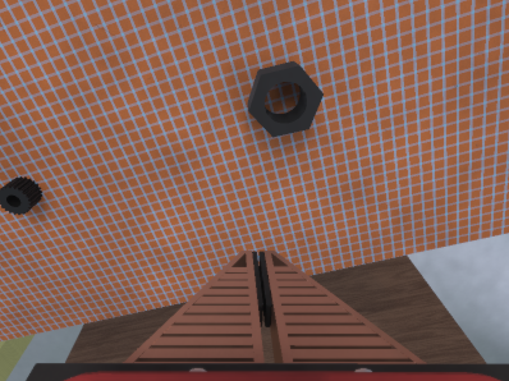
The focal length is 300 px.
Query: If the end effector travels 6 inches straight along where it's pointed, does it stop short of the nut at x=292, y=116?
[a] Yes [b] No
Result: b
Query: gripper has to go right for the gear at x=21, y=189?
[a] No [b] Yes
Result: a
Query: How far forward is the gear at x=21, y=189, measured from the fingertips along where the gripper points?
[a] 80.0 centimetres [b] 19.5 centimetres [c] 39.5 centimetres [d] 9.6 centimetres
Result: d
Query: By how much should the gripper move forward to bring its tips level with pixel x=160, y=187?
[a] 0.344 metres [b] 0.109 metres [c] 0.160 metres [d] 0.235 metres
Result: b
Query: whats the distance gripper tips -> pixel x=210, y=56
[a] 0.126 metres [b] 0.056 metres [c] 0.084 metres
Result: a
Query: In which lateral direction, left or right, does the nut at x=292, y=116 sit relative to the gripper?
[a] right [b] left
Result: a
